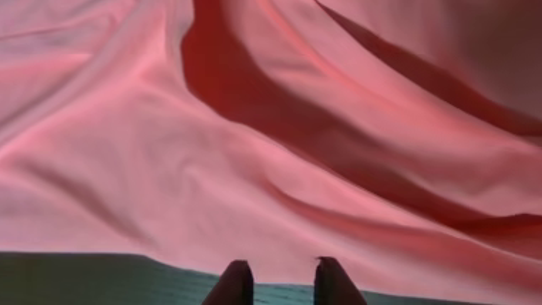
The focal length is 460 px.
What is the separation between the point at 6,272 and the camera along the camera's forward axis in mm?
276

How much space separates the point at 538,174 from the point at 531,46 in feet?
0.18

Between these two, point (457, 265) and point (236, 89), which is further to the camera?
point (236, 89)

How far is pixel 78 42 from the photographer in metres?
0.26

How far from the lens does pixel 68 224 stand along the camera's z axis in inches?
10.34

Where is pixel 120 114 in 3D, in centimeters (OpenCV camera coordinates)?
(-8.2, -2.1, 25.2)

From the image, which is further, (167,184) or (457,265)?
(167,184)

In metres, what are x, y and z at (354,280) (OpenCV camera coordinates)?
(0.040, 0.060, 0.219)

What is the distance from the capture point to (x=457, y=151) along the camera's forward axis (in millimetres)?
199

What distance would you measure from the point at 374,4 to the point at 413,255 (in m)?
0.12

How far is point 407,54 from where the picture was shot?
0.20 m

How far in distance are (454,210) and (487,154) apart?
0.089ft

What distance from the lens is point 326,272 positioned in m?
0.09

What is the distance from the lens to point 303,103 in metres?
0.22

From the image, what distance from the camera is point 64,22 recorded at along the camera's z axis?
26.2 centimetres

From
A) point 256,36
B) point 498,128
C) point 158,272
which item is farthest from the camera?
point 158,272

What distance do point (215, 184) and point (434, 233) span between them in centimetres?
10.7

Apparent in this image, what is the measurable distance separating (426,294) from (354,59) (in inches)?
4.39

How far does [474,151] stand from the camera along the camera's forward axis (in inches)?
7.67

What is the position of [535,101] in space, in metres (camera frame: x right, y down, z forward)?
(0.113, -0.022, 0.193)

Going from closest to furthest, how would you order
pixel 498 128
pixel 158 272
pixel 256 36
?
pixel 498 128, pixel 256 36, pixel 158 272

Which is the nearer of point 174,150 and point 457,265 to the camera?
point 457,265

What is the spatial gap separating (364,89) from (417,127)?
0.098ft
